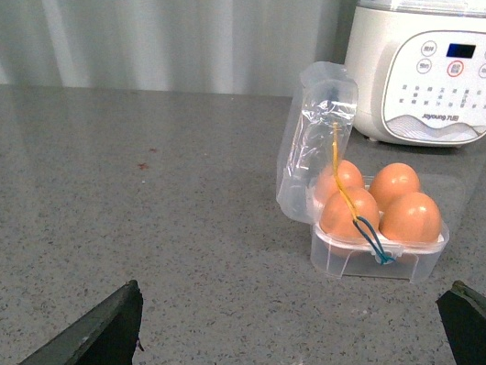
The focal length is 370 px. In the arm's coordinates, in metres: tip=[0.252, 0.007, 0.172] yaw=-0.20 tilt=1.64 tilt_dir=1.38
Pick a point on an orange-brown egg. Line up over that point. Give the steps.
Orange-brown egg: at (348, 174)
Spot straight below the gripper: below the picture
Error right in the picture ~ 0.062 m
Error up in the picture ~ 0.187 m
Picture right, in the arm's axes = (cos(yaw), sin(yaw)) = (cos(-0.20), sin(-0.20)) = (0.980, -0.199)
Picture up, in the arm's axes = (-sin(yaw), cos(yaw)) = (0.199, 0.980)
Move = error right * picture right + error up * picture up = 0.062 * (0.980, -0.199) + 0.187 * (0.199, 0.980) = (0.098, 0.171) m
New position = tip + move = (0.252, 0.007) + (0.098, 0.171) = (0.350, 0.178) m
Distance to move = sqrt(0.098**2 + 0.171**2) = 0.197 m
Lined up before moving (within 0.02 m)? 0.197 >= 0.02, so no
